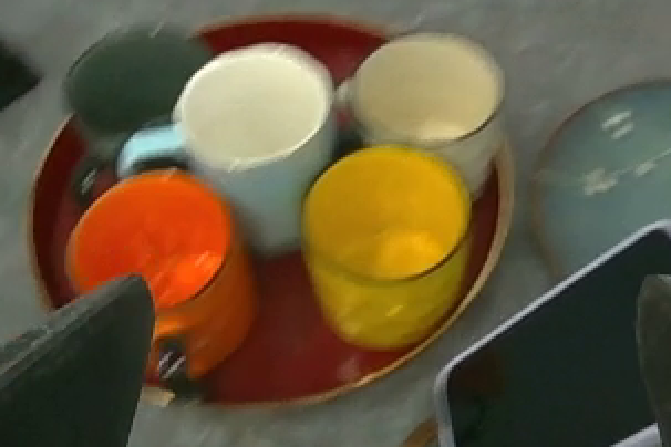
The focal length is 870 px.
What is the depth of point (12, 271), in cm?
54.0
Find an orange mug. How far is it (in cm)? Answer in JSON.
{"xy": [158, 229], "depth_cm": 45.9}
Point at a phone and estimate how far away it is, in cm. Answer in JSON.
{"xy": [543, 406], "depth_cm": 35.5}
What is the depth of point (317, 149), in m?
0.462
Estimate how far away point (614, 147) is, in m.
0.570
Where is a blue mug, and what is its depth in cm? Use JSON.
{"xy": [253, 125], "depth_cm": 45.6}
